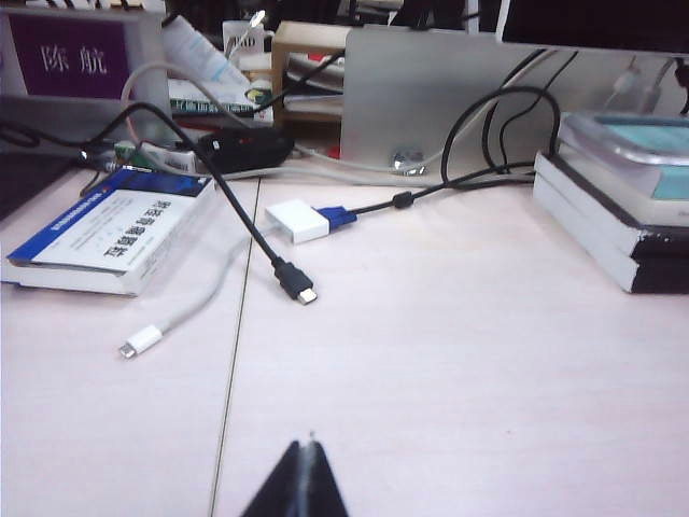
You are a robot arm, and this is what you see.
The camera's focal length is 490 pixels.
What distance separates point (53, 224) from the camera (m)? 0.401
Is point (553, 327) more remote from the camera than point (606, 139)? No.
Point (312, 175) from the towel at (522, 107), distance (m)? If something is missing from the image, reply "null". null
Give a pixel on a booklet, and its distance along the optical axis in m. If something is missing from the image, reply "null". (108, 232), 0.398m
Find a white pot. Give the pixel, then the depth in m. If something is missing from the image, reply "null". null
